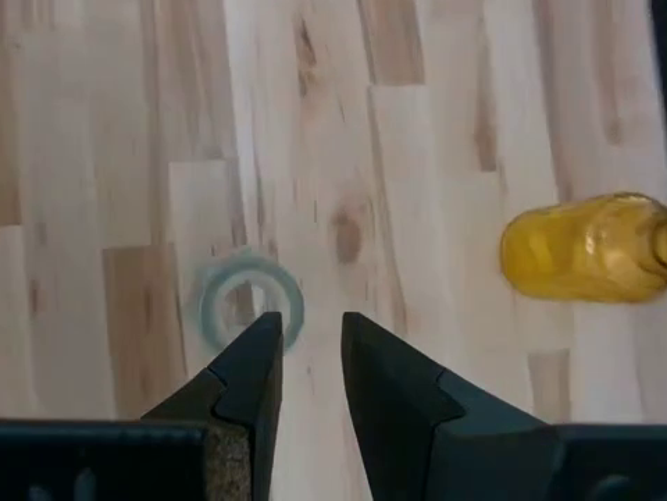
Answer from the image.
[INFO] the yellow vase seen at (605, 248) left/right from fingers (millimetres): right: 158
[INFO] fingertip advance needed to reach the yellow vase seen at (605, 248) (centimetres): 12
